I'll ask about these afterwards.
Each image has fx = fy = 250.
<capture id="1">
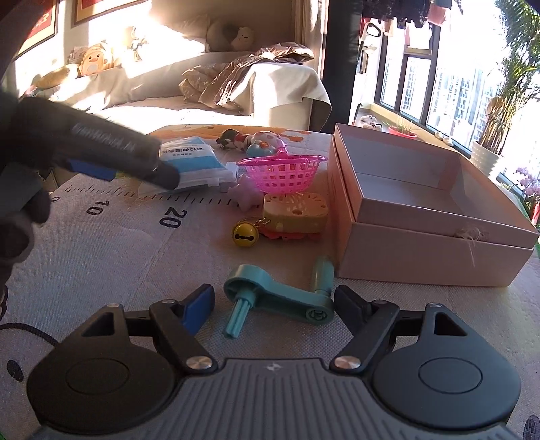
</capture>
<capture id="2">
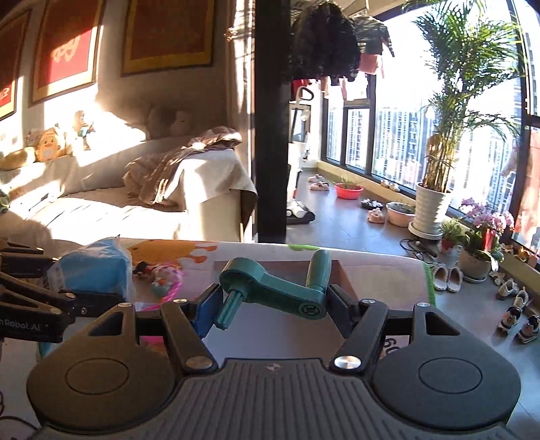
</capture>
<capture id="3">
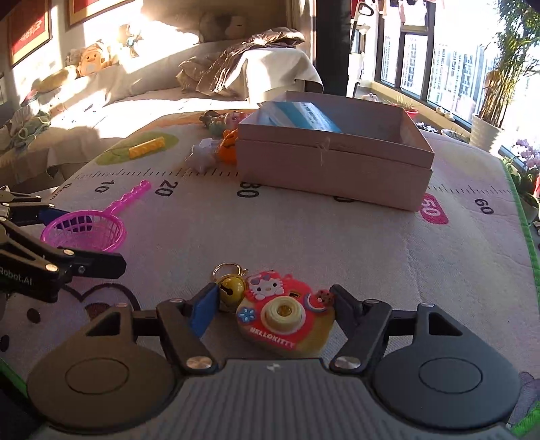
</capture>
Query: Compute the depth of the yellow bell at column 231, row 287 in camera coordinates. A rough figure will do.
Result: 5 inches
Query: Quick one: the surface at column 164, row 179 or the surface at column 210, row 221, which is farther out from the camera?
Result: The surface at column 164, row 179
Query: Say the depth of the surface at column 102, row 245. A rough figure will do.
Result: 7 inches
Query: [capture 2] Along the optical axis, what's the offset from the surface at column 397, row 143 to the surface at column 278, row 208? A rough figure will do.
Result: -34 inches
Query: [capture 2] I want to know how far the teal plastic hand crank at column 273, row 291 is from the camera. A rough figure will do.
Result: 5 inches
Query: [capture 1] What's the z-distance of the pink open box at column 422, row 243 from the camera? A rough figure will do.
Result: 6 inches
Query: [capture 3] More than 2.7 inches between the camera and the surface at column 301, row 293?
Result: Yes
